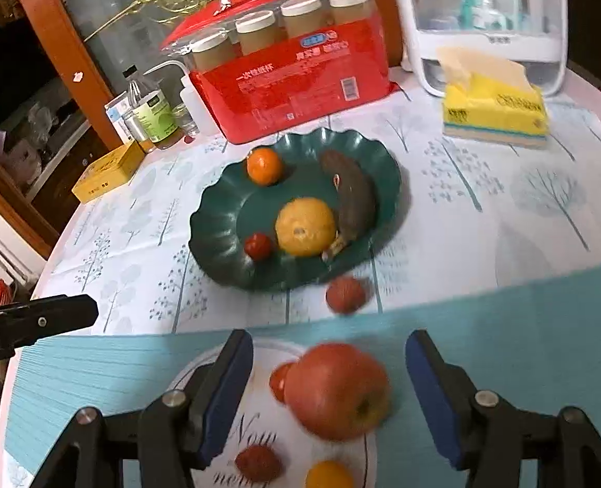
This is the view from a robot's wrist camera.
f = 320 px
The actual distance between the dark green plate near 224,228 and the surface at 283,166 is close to 10 centimeters.
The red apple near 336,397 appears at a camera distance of 16 centimeters.
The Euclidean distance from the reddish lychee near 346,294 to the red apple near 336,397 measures 9 centimeters.
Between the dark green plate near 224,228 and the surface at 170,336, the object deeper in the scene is the dark green plate near 224,228.
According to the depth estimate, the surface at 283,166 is 38 centimeters from the camera.
